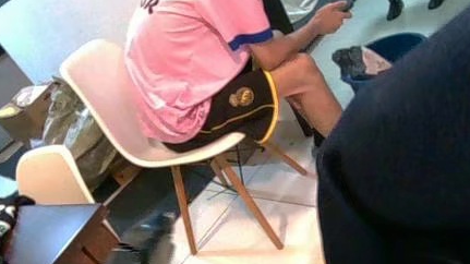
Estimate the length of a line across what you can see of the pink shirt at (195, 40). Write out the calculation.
True span ~ 31.9 cm
Endpoints: (143, 0), (237, 73)
Span in pixels = sqrt((237 - 143)**2 + (73 - 0)**2) = 119 px
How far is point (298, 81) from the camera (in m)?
1.139
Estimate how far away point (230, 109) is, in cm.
112.1
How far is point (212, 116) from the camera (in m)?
1.128
